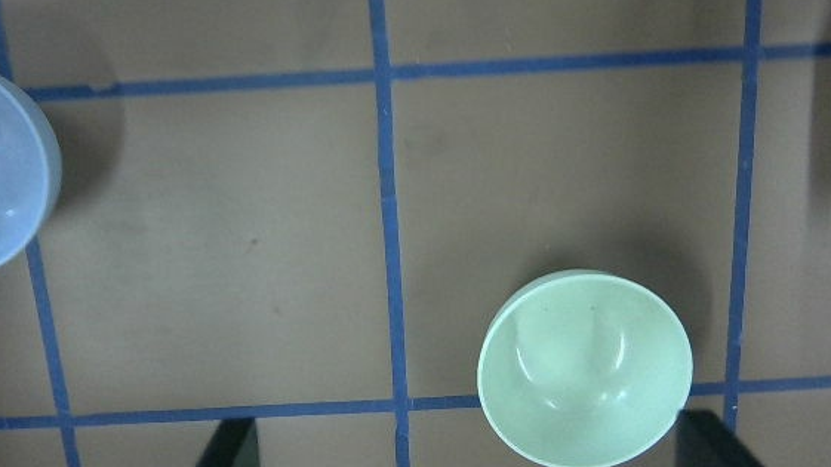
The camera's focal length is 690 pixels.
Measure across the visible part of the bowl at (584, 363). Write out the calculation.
Actual span ≈ 12.9 cm
Edge pixels: (485, 338), (683, 405)
Span in pixels = √((683 - 485)² + (405 - 338)²) = 209 px
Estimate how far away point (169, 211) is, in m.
0.47
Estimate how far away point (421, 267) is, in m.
0.47
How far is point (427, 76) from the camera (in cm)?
44.5
